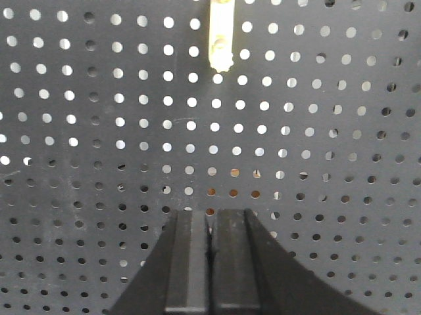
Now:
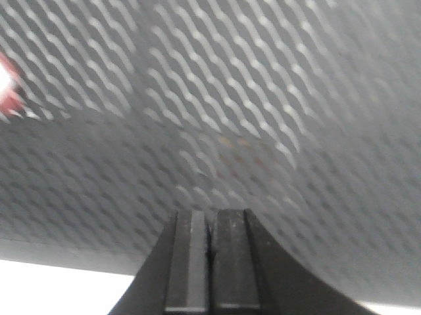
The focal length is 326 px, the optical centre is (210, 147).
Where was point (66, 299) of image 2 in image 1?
out of view
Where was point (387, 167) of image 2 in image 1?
[394, 267]
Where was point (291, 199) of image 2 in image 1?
hidden
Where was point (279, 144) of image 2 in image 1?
hidden
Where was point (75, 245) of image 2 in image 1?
out of view
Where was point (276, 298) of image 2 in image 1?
on the gripper
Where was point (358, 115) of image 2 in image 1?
[359, 218]
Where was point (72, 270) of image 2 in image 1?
out of view
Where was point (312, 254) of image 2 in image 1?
out of view
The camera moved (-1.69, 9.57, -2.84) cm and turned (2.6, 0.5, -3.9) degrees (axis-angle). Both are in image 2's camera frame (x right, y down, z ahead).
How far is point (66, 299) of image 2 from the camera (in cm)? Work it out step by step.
In image 1: out of view, so can't triangulate
Depth by eye ≈ 29.6 cm
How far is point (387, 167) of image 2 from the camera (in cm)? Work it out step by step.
In image 1: (394, 267)
Lens distortion: small
Corrected for the turn = (394, 267) rotated by (-2.6, -0.5, 3.9) degrees = (384, 296)
Disparity in y = 296 − 167 = 129 px
Pixels from centre = 296 − 147 = 149 px
Depth = (focal length × move down − pixels from centre × move ahead) / disparity = (326 × 9.57 − 149 × (-2.84)) / 129 = (3119.82 − (-423.16)) / 129 = 3542.98 / 129 = 27.5 cm
